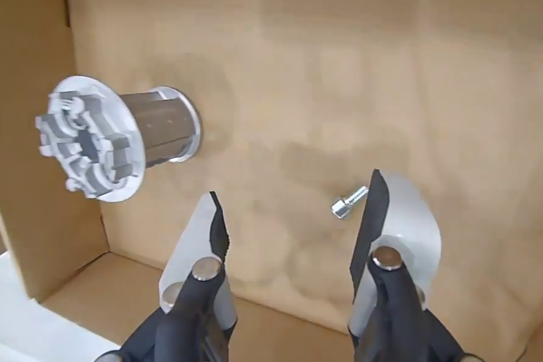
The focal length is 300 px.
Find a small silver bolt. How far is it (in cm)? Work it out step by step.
Pixel: (348, 202)
Edge pixels: (334, 215), (364, 185)
Size in the image = sqrt((364 - 334)^2 + (215 - 185)^2) = 42 px
True size: about 2.2 cm
Distance from the camera = focal length * true size / size in the image = 300 * 2.2 / 42 = 15.7 cm
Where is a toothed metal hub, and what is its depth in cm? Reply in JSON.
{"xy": [104, 138], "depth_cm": 11.7}
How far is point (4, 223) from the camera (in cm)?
16.3
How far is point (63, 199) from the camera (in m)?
0.192
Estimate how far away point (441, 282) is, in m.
0.158
